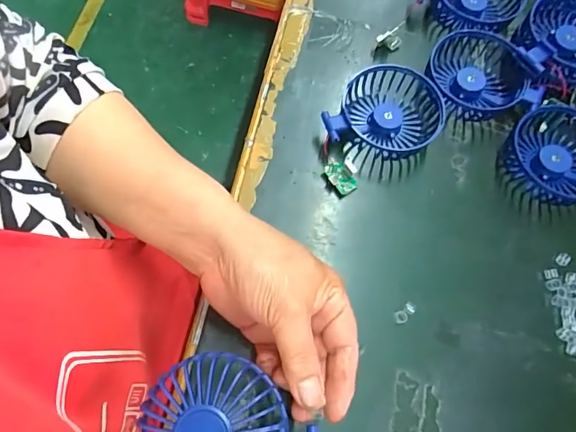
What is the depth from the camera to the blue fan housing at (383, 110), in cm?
39.8
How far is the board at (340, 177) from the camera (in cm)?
38.3
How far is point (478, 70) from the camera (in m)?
0.398
